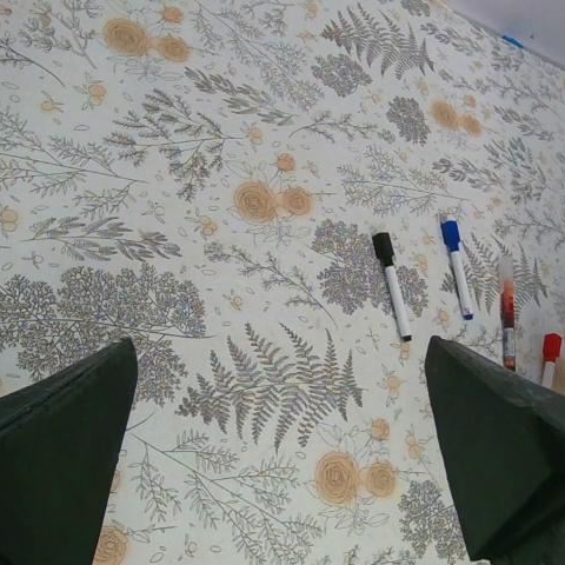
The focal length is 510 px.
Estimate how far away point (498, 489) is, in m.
0.097
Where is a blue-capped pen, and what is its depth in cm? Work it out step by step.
Location: (451, 232)
Opposite edges: (447, 219), (470, 319)
Size in the image = sqrt((470 - 447)^2 + (319 - 219)^2) = 103 px
True size ≈ 10.5 cm
Depth = focal length * true size / size in the image = 510 * 10.5 / 103 = 52.0 cm
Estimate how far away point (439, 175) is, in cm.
55.4
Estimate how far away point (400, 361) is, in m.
0.455
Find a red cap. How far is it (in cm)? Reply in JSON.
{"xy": [552, 340], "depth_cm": 53.6}
